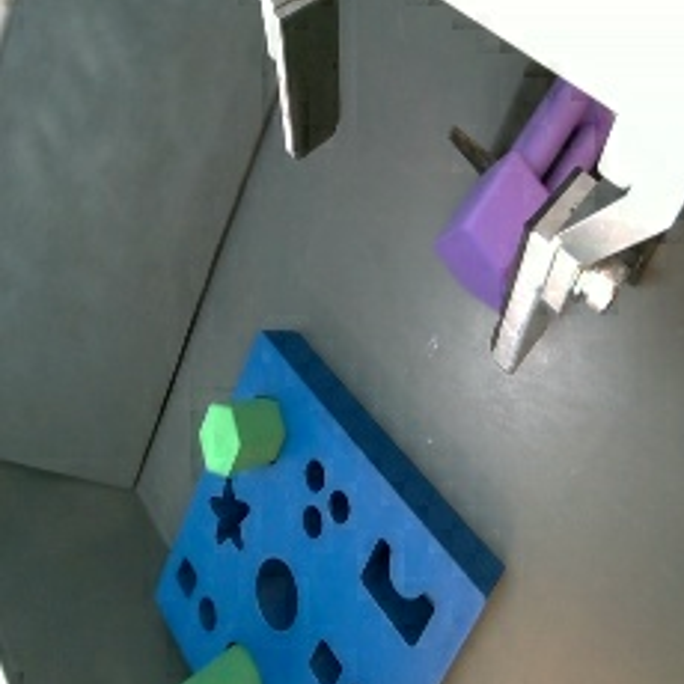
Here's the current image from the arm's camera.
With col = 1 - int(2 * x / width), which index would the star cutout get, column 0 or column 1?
column 1
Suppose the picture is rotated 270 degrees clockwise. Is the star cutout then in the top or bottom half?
bottom
